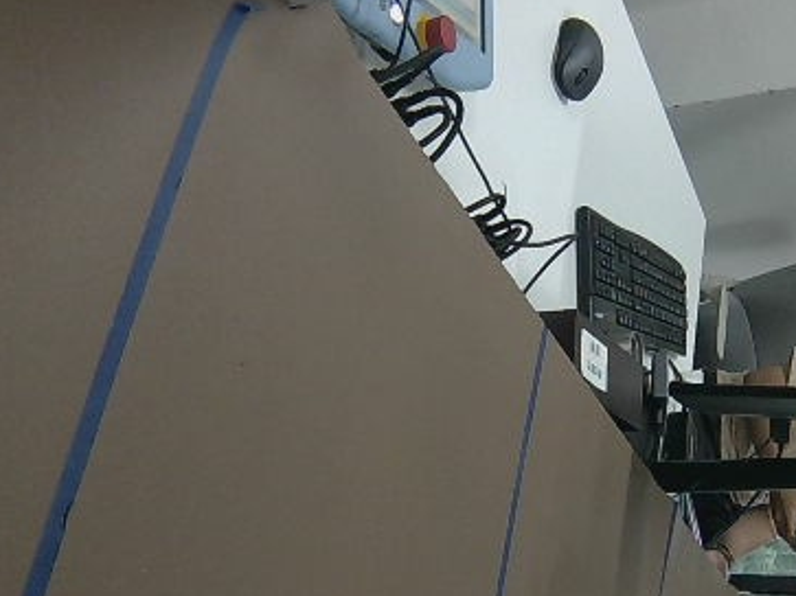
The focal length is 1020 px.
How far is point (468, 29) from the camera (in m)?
0.884
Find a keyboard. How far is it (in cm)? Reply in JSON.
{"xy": [630, 279], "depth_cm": 132.8}
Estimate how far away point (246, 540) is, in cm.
49.0
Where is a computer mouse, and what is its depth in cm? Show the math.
Location: (577, 69)
Opposite edges: (577, 18), (577, 99)
Apparent size = 99 - 18 = 81 px
Real size ≈ 9.3 cm
Distance from the camera = focal length · real size / apparent size = 1020 · 9.3 / 81 = 117.1 cm
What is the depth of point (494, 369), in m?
0.747
